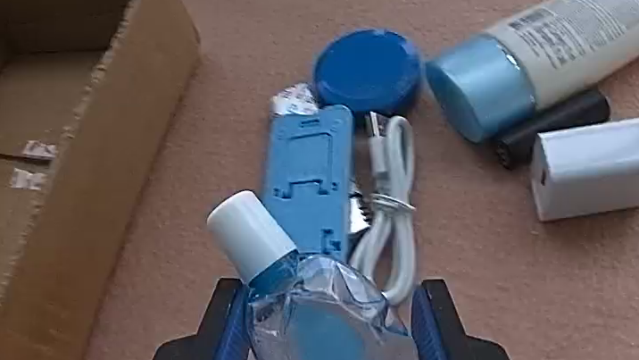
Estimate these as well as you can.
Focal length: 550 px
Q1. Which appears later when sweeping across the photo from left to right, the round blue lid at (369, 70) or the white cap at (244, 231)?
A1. the round blue lid

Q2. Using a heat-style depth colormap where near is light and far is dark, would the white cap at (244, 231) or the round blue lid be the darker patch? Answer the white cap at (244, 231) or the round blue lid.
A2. the round blue lid

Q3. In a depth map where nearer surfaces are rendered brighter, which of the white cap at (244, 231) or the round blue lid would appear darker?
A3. the round blue lid

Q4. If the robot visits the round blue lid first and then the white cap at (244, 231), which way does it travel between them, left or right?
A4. left

